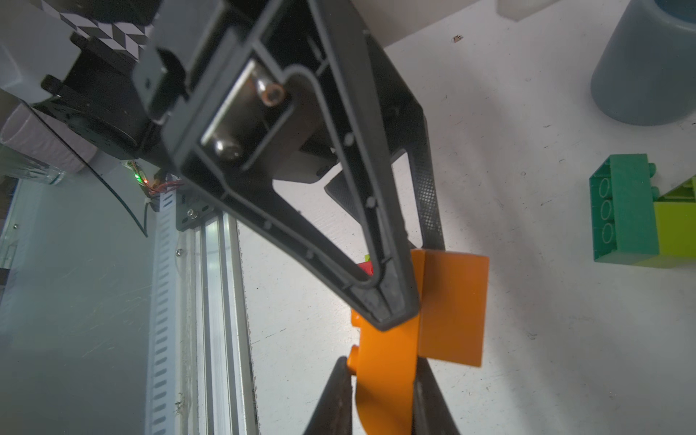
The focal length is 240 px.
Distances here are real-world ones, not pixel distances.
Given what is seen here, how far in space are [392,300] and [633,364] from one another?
188 mm

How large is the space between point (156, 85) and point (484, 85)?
0.880ft

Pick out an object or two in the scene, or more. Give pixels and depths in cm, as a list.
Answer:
- orange brick (391,346): 7.7 cm
- orange block (454,309): 7.5 cm

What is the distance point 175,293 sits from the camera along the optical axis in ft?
0.969

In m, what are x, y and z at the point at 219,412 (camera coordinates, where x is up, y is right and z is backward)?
(-0.166, -0.139, -0.233)

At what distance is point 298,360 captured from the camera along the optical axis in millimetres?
223

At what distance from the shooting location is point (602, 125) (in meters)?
0.196

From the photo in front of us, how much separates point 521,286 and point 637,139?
0.139 m

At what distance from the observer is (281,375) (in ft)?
0.735

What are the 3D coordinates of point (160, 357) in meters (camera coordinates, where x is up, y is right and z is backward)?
(-0.138, -0.231, -0.275)

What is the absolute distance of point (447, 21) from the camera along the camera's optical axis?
28.3 centimetres

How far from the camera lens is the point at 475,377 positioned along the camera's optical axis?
0.174m

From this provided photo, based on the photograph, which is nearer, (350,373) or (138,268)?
(350,373)

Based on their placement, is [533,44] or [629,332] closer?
[629,332]

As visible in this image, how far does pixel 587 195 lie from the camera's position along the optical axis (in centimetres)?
18.5

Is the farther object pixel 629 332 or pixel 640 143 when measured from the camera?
pixel 640 143

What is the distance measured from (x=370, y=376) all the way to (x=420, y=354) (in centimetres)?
1.7

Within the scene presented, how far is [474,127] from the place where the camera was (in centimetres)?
23.3
